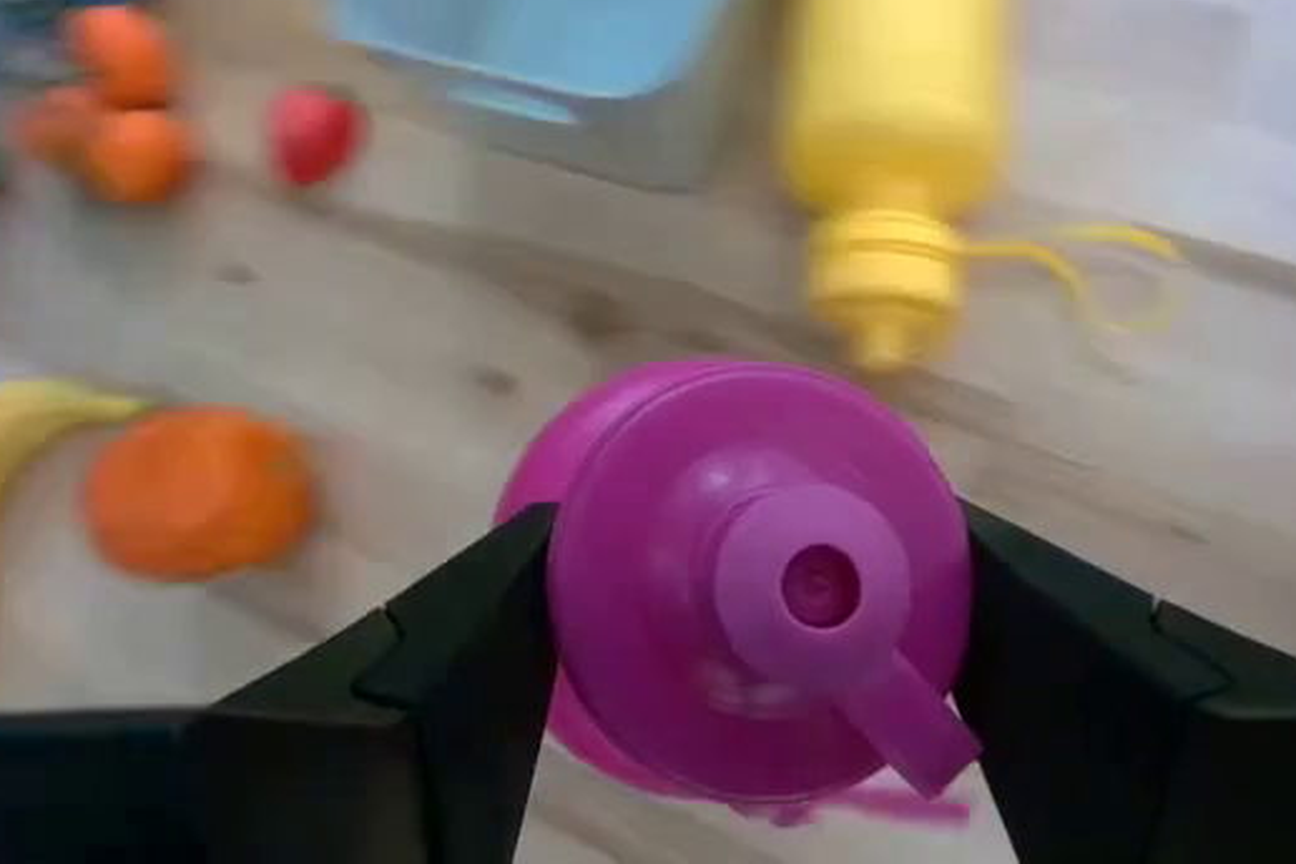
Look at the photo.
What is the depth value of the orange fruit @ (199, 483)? around 282 millimeters
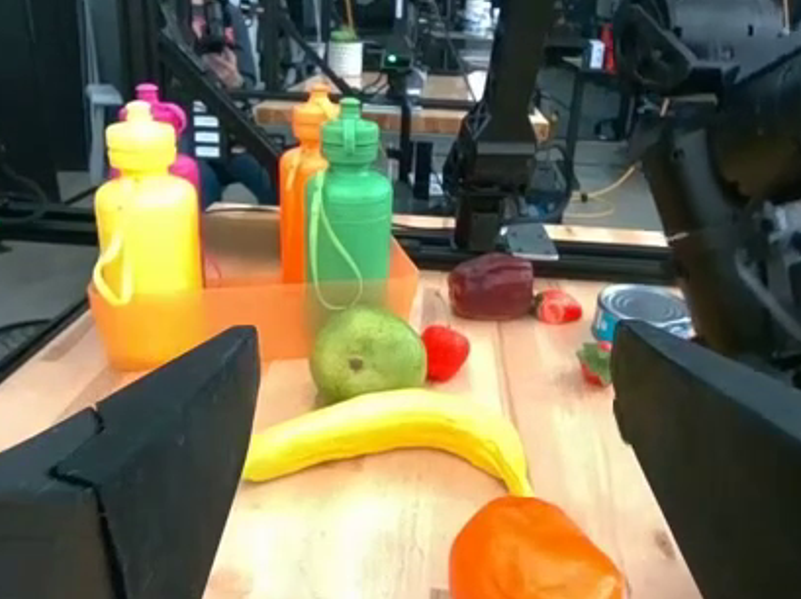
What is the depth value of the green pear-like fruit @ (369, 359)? around 421 millimeters
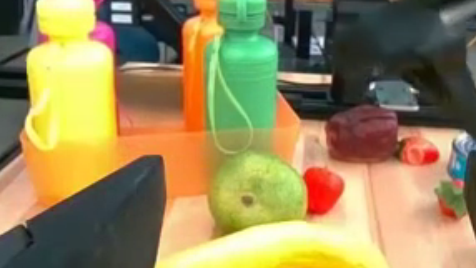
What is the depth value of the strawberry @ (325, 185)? around 490 millimeters
